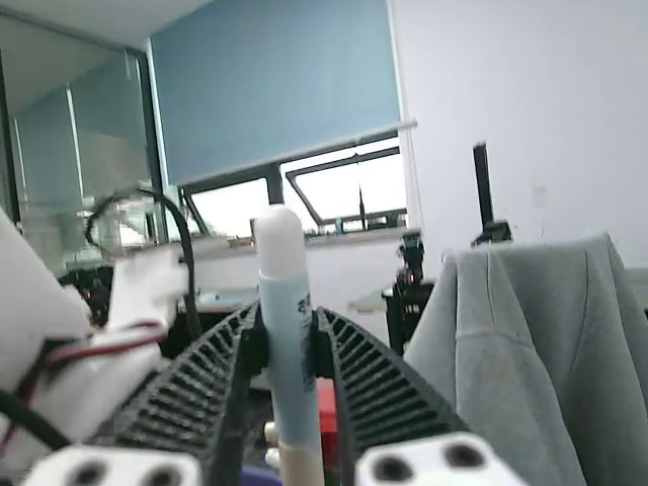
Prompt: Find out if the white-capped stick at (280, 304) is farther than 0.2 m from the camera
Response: no

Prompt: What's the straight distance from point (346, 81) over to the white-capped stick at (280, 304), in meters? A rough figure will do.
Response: 2.2 m

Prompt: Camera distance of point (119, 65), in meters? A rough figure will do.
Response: 2.8 m

